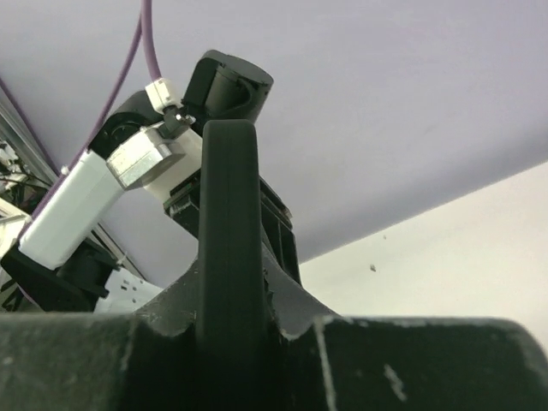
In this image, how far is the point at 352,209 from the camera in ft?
2.735

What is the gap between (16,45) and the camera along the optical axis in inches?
22.66

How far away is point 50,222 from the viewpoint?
0.384 metres

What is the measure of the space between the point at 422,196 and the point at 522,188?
178 mm

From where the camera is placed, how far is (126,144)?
23.6 cm

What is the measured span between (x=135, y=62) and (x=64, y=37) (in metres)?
0.119

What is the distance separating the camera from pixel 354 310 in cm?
66.3

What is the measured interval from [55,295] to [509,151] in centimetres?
87.3

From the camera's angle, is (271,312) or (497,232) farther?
(497,232)

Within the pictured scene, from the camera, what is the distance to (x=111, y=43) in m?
0.597

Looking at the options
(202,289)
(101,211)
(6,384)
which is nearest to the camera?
(6,384)

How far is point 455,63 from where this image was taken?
70.1cm

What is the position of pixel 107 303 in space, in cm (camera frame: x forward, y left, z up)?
(45.0, 21.1, -12.4)

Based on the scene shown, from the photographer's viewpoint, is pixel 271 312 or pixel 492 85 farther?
pixel 492 85

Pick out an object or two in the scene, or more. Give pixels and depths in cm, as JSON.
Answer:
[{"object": "thin black slab", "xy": [229, 188], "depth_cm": 8.7}]

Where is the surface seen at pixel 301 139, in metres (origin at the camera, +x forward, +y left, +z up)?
(0.735, -0.053, 0.130)

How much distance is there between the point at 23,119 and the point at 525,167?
101.5cm

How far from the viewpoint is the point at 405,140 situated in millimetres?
767
